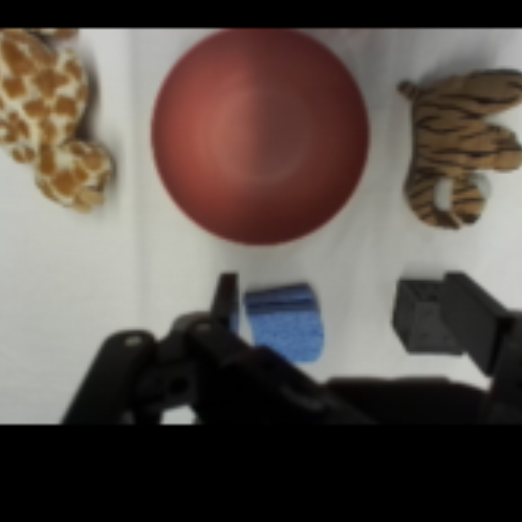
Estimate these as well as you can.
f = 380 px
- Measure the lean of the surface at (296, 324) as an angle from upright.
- around 87°
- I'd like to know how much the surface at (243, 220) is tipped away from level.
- around 65°
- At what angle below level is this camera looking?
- around 68°
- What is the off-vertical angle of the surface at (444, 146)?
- around 44°
